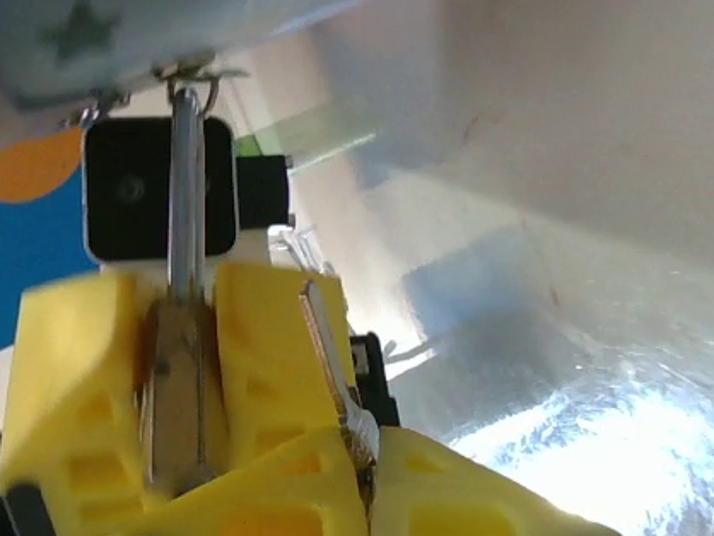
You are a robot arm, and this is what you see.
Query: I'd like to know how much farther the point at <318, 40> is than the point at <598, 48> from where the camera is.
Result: Just about 131 mm.
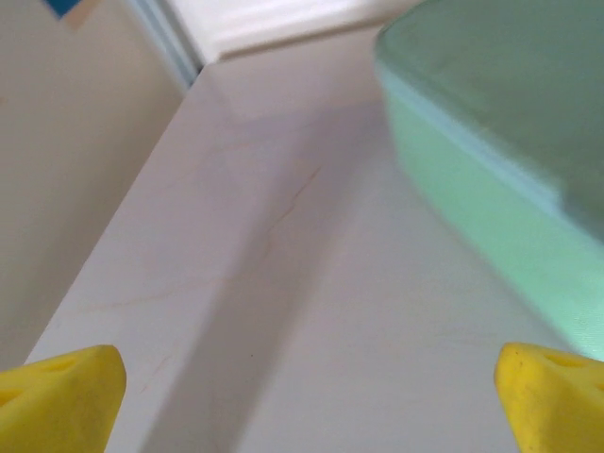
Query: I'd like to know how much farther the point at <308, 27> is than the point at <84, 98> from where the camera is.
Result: Just about 71 mm.
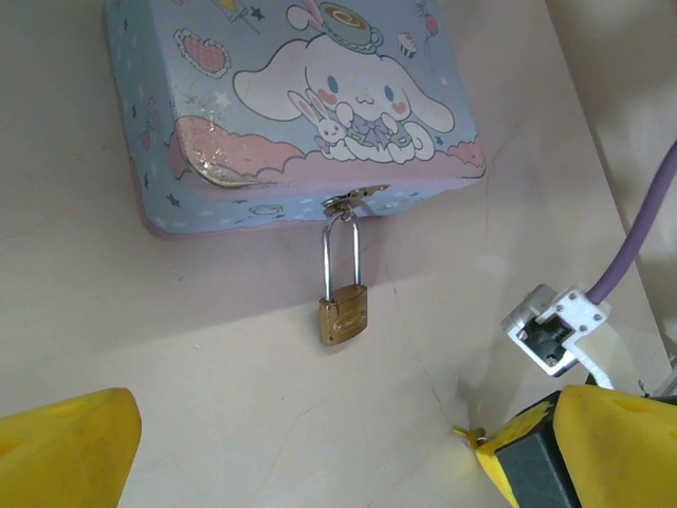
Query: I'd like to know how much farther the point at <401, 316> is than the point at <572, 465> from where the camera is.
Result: Just about 183 mm.
